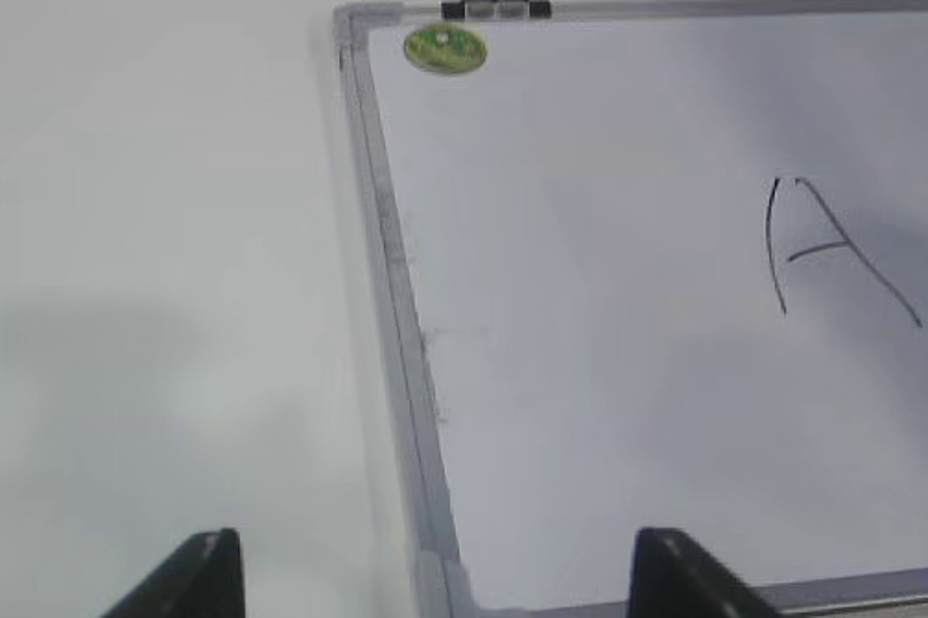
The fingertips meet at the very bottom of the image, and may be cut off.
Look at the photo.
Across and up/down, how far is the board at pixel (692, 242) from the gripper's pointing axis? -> right by 14.4 centimetres, then down by 4.9 centimetres
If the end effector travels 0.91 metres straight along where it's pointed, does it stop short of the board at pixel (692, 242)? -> no
